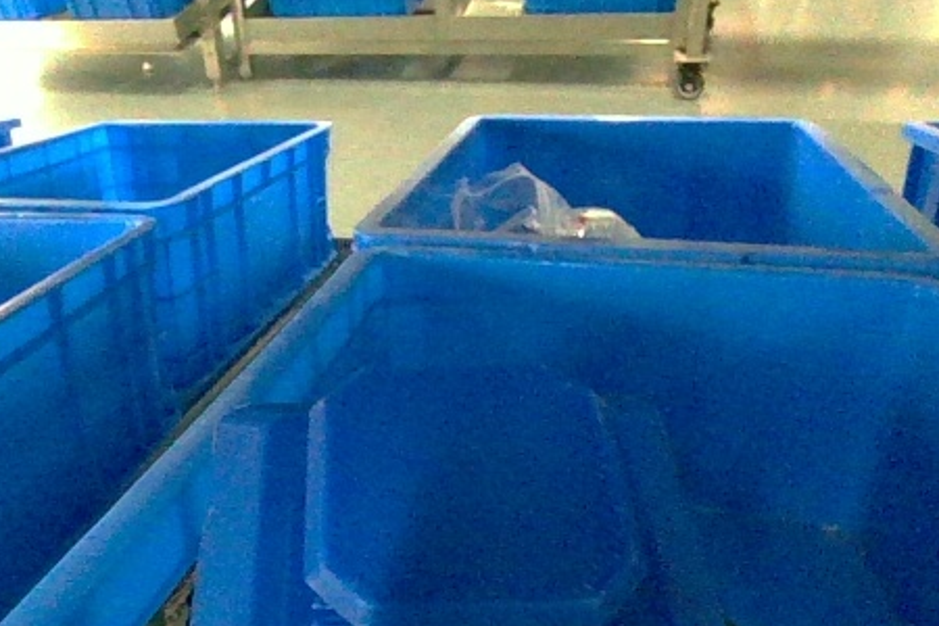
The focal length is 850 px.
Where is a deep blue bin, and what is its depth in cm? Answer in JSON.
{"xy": [773, 170], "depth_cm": 83.2}
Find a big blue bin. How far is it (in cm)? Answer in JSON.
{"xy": [904, 368], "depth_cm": 43.0}
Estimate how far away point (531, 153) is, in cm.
91.4
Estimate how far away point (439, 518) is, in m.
0.07
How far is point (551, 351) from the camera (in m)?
0.51
